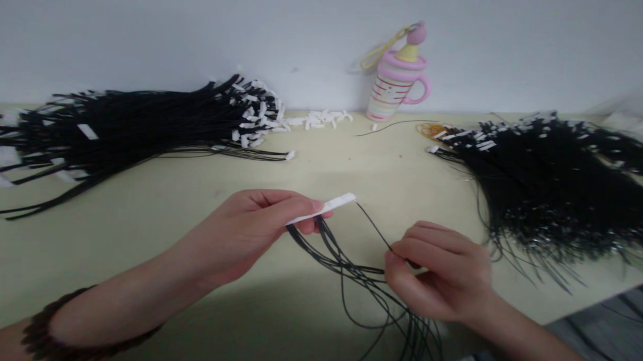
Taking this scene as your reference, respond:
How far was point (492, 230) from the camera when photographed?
0.245m

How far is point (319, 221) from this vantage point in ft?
0.443

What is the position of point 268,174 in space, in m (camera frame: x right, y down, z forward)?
(-0.091, -0.013, 0.302)

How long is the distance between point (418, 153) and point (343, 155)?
0.179 meters

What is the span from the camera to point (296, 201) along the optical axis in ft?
0.399

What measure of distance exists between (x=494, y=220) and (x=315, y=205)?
0.342 m

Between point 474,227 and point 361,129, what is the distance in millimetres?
354

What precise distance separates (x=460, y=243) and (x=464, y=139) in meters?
0.418

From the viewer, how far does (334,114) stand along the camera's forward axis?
43.5 centimetres

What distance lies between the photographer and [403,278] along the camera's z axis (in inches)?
4.34

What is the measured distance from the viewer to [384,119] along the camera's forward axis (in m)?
0.425

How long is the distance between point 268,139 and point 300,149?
0.236 ft

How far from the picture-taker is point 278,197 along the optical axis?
0.147 metres

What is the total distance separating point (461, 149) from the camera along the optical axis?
0.358m

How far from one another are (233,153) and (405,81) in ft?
1.281

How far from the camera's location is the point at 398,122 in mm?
441

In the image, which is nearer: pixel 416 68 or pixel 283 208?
pixel 283 208

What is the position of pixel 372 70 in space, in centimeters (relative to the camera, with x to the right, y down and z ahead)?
(11.8, -34.0, 36.4)

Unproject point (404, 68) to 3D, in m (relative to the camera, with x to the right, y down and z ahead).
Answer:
(0.163, -0.295, 0.304)
